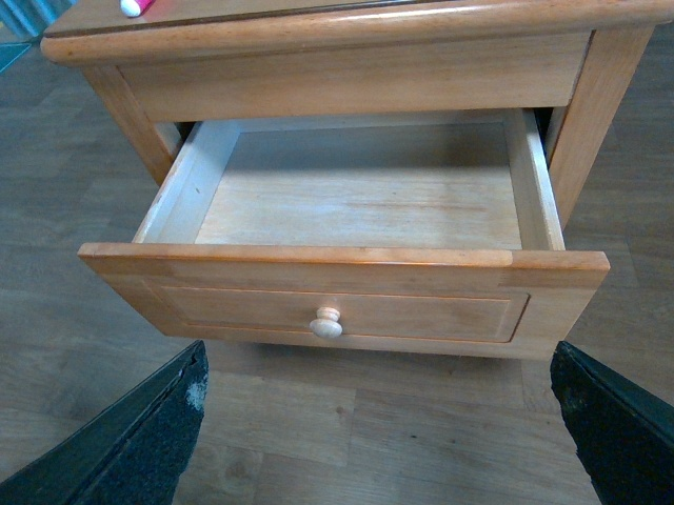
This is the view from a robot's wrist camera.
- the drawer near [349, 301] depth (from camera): 318 millimetres.
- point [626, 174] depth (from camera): 806 millimetres.
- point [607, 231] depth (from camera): 736 millimetres.
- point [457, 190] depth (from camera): 439 millimetres.
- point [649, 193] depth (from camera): 771 millimetres.
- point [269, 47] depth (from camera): 316 millimetres.
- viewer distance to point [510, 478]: 540 millimetres.
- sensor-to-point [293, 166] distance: 497 millimetres.
